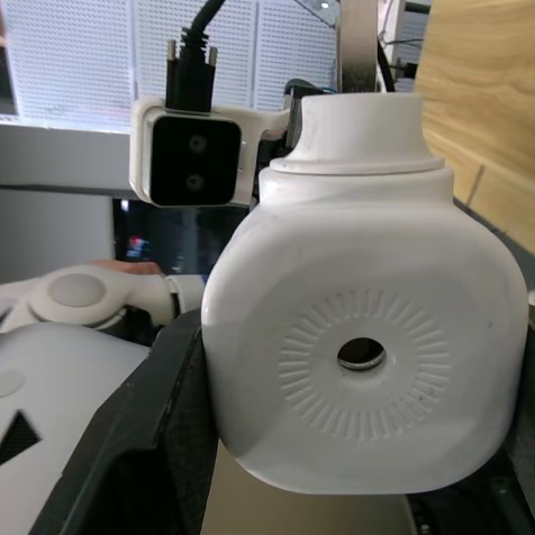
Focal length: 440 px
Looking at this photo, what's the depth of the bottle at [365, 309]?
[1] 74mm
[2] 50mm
[1] 74mm
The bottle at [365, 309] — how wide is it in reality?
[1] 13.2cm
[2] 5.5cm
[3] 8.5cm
[2] 5.5cm
